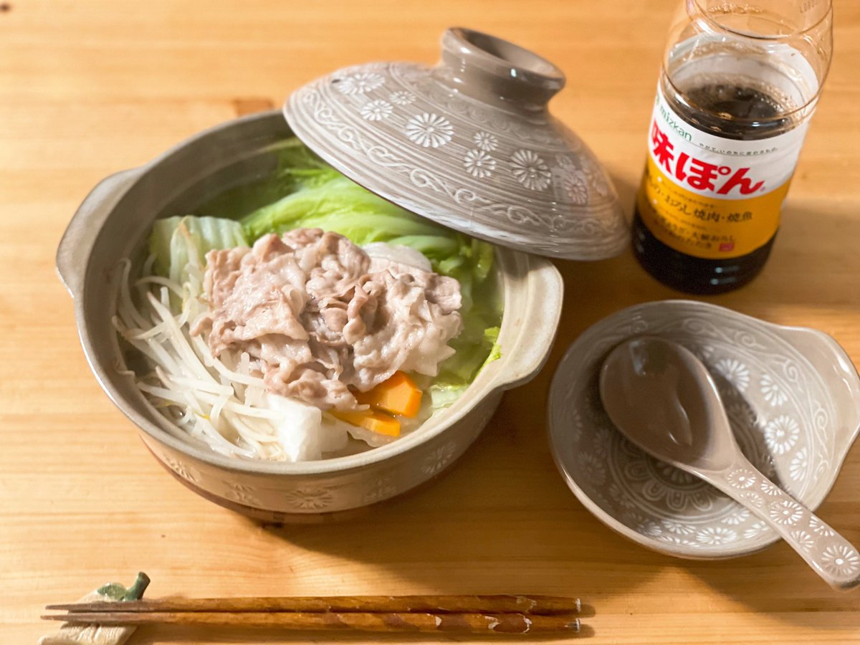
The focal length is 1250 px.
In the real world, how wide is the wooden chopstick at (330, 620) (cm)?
0.7 cm
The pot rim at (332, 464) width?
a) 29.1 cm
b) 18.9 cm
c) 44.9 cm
b
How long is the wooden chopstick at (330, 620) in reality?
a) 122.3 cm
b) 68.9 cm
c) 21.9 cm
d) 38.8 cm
c
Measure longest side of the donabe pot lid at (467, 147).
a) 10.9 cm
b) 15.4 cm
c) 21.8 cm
b
